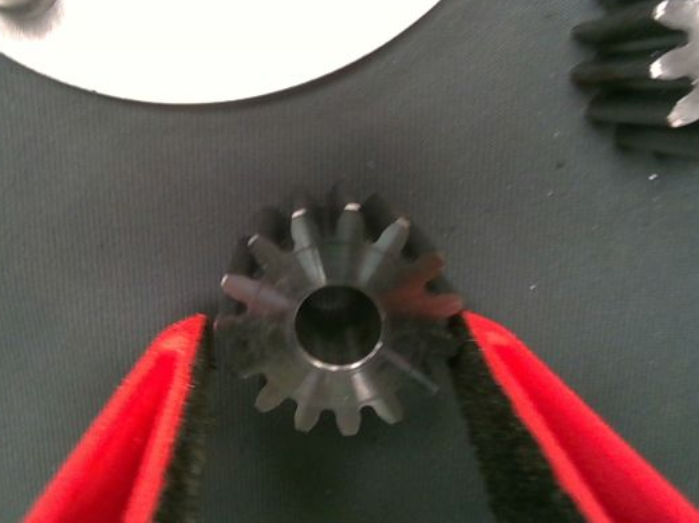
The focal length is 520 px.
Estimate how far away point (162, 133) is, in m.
0.112
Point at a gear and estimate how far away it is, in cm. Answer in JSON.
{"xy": [336, 316], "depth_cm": 9.5}
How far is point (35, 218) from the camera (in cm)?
11.8
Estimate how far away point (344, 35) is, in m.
0.103
